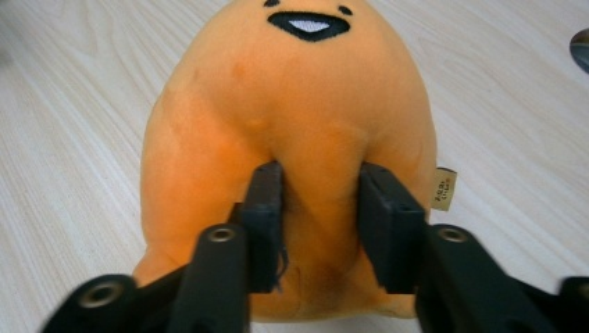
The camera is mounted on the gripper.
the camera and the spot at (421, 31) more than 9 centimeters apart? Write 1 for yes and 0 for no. 1
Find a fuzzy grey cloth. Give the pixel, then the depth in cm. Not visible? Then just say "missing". missing
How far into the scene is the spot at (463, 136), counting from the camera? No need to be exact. 20 centimeters
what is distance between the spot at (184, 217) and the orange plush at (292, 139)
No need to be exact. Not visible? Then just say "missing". 4 centimeters
